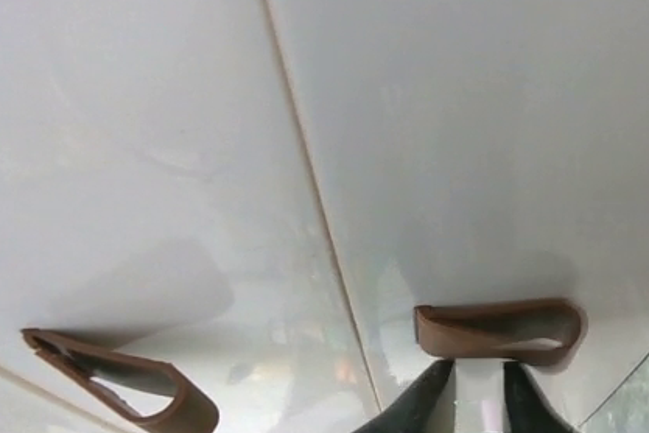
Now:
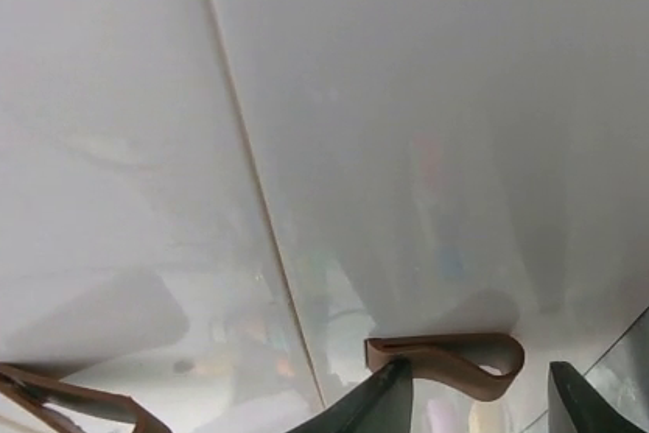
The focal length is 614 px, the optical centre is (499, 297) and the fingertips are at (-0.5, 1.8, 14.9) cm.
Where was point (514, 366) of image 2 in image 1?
[573, 337]
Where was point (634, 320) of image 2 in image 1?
out of view
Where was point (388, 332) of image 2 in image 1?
[438, 300]
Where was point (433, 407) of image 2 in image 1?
[484, 396]
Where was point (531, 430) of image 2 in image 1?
[592, 419]
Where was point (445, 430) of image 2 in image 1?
[498, 422]
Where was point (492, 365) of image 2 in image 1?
[551, 337]
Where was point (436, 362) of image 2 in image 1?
[489, 337]
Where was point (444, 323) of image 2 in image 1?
[498, 290]
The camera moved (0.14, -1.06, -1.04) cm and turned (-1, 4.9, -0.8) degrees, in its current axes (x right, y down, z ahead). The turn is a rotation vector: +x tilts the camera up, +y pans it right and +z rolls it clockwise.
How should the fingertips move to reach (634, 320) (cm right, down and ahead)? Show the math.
Same point in image 1: out of view, so can't triangulate
Depth ≈ 14.6 cm
Right of the camera = (x - centre x) * depth / focal length = (634 - 499) * 14.6 / 614 = 3.2 cm
Down from the camera = (y - centre y) * depth / focal length = (320 - 297) * 14.6 / 614 = 0.5 cm
From the fingertips = (right, down, depth) - fingertips = (3.2, 0.5, 14.6) - (-0.5, 1.8, 14.9) = (3.7, -1.3, -0.3) cm
Between the fingers? maybe
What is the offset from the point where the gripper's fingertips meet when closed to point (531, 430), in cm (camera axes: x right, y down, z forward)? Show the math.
Same point in image 1: (592, 419)
Lens distortion: small
Without the rotation = (592, 419) rotated by (1, -4.9, 0.8) degrees = (537, 408)
Parallax in y = 408 - 430 = -22 px
Pixels from centre = 408 - 297 = 111 px
Depth = (focal length * move down - pixels from centre * move ahead) / parallax = (614 * (-1.06) - 111 * (-1.04)) / (-22) = (-650.84 - (-115.44)) / (-22) = -535.4 / (-22) = 24.3 cm
Right of the camera = (x - centre x) * depth / focal length = (531 - 499) * 24.3 / 614 = 1.3 cm
Down from the camera = (y - centre y) * depth / focal length = (430 - 297) * 24.3 / 614 = 5.3 cm
From the fingertips = (right, down, depth) - fingertips = (1.3, 5.3, 24.3) - (-0.5, 1.8, 14.9) = (1.8, 3.5, 9.4) cm
Between the fingers? no
